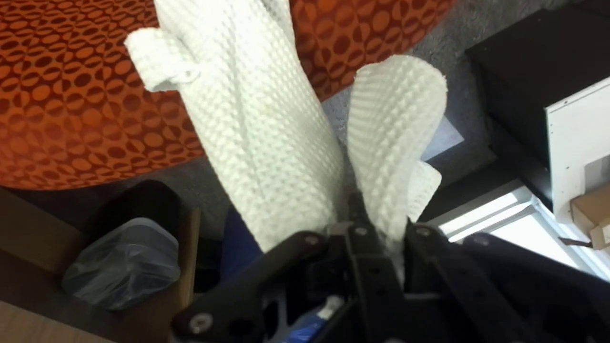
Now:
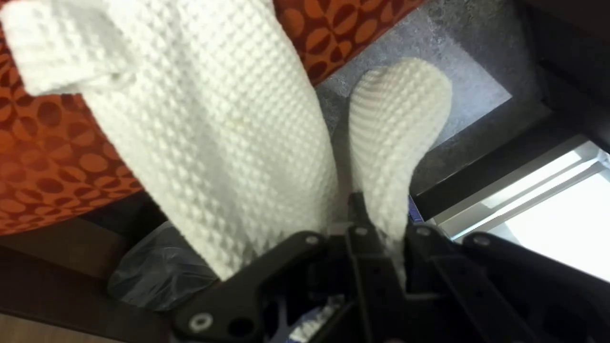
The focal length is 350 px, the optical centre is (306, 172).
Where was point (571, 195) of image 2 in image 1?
[507, 232]
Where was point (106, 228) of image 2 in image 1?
[66, 222]
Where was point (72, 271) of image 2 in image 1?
[26, 261]
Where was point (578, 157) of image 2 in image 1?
[515, 199]
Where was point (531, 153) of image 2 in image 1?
[476, 191]
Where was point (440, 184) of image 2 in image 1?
hidden
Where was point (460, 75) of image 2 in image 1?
hidden
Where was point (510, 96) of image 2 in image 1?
[462, 139]
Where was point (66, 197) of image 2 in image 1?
[123, 163]
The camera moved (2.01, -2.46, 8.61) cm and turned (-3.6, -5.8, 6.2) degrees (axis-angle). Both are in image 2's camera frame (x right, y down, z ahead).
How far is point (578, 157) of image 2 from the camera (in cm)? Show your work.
Same point in image 1: (515, 199)
Lens distortion: small
With the camera's turn undone = (515, 199) rotated by (3.6, 5.8, -6.2) degrees = (567, 152)
Disparity in x = 567 − 578 = -11 px
Pixels from centre = 567 − 306 = 261 px
Depth = (focal length × move right − pixels from centre × move ahead) ÷ disparity = (350 × 2.01 − 261 × 8.61) ÷ (-11) = (703.5 − 2247.21) ÷ (-11) = -1543.71 ÷ (-11) = 140.3 cm
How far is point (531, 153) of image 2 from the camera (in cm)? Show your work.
Same point in image 1: (476, 191)
Lens distortion: small
With the camera's turn undone = (476, 191) rotated by (3.6, 5.8, -6.2) degrees = (522, 148)
Disparity in x = 522 − 531 = -9 px, too small to triangulate
Depth by eye ≈ 145.1 cm
